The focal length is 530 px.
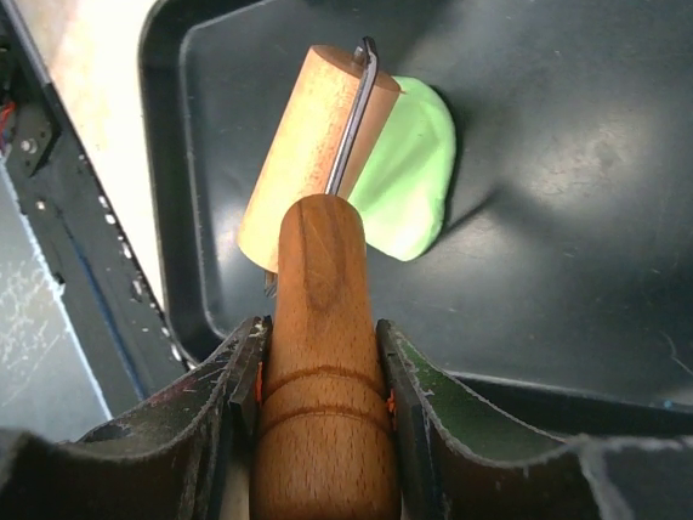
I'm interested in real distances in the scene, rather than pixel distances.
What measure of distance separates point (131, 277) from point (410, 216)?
263 mm

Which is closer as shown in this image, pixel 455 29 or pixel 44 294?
pixel 455 29

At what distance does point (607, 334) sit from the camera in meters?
0.227

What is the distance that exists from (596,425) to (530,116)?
0.455ft

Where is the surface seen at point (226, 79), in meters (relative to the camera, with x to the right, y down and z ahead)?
(-0.078, -0.116, 0.336)

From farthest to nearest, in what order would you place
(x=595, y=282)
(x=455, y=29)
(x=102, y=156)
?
(x=102, y=156) > (x=455, y=29) > (x=595, y=282)

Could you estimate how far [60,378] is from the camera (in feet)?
1.651

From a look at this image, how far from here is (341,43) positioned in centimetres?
28.4

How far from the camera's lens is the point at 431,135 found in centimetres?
24.3

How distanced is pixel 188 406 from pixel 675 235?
0.201 meters

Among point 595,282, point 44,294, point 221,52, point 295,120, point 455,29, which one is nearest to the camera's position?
point 295,120

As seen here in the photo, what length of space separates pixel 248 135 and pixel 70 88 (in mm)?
218

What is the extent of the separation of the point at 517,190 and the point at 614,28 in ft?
0.244

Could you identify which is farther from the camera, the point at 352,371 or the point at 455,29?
the point at 455,29

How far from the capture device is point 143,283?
414 millimetres

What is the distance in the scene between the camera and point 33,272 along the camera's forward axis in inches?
20.09

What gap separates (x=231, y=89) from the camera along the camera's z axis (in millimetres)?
335

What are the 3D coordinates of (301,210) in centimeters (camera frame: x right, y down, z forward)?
(-1.4, -1.5, 16.1)

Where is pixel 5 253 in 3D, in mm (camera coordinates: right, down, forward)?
(-358, -7, 540)

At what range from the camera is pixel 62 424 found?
1.680 ft

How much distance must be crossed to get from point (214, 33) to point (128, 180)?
0.470 ft

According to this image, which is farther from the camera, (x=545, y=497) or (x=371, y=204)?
(x=371, y=204)

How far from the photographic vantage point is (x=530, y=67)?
0.231 metres
